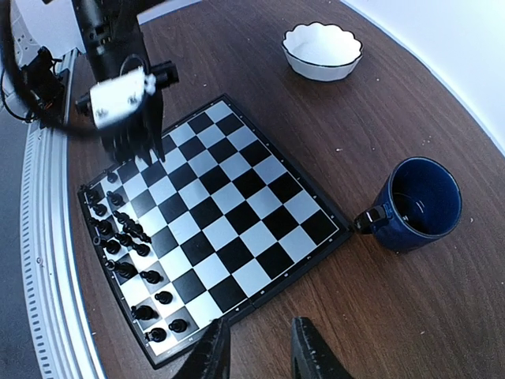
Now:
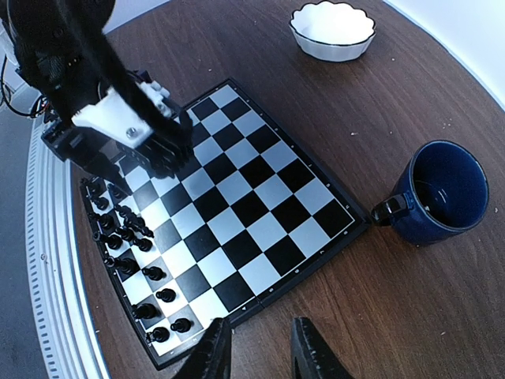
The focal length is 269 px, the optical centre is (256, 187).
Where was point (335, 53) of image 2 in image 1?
[324, 73]
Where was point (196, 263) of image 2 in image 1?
[192, 267]
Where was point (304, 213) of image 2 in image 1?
[293, 222]
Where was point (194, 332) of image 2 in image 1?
[190, 331]
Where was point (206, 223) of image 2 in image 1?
[201, 230]
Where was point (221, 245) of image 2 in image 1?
[216, 251]
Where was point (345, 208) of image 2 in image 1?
[330, 218]
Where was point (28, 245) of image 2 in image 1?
[23, 249]
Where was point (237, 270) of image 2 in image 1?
[230, 274]
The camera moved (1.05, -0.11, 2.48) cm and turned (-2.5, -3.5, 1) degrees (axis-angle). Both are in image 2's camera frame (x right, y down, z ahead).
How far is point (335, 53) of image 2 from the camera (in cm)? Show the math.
In image 1: (324, 73)
Lens distortion: too large to triangulate
Depth: about 35.4 cm
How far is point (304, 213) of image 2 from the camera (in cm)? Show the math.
In image 1: (293, 222)
Lens distortion: small
Corrected for the turn = (293, 222) rotated by (2.5, 3.5, -1) degrees = (310, 210)
Shift in x = 310 - 304 = 6 px, too small to triangulate
Depth: about 27.7 cm
